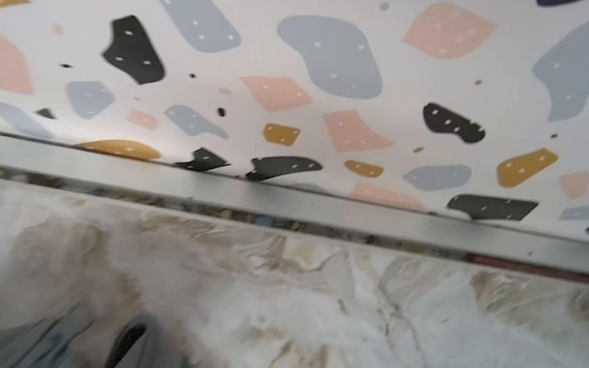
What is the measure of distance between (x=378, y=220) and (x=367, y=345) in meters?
0.086

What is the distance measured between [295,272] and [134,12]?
0.531 feet

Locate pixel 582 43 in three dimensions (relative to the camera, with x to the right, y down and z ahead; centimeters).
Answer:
(11.3, -5.1, 17.9)

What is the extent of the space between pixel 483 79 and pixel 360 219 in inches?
4.92

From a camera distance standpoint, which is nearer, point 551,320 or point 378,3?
point 378,3

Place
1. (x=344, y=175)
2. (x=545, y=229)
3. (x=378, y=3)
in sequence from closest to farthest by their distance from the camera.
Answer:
(x=378, y=3)
(x=344, y=175)
(x=545, y=229)

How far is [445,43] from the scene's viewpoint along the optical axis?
183 millimetres

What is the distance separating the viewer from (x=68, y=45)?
0.198 metres

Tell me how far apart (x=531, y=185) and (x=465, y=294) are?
0.247 feet

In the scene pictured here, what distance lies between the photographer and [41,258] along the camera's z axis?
22.3 centimetres

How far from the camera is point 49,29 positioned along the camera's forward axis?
0.190 metres

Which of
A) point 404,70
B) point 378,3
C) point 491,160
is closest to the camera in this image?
point 378,3

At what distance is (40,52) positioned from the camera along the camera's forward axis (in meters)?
0.202

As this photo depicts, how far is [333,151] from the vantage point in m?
0.258

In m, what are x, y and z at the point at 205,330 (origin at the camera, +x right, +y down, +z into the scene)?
(-0.053, 0.080, 0.229)

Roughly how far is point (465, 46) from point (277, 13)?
0.080 m

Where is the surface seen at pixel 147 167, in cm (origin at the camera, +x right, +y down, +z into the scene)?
(-10.5, -1.0, 28.0)

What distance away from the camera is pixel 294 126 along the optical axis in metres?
0.241

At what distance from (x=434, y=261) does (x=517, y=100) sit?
0.365 ft

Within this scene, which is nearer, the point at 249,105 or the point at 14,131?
the point at 249,105

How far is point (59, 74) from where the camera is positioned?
0.216m

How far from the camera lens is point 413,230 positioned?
0.301 m

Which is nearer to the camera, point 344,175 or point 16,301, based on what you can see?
point 16,301
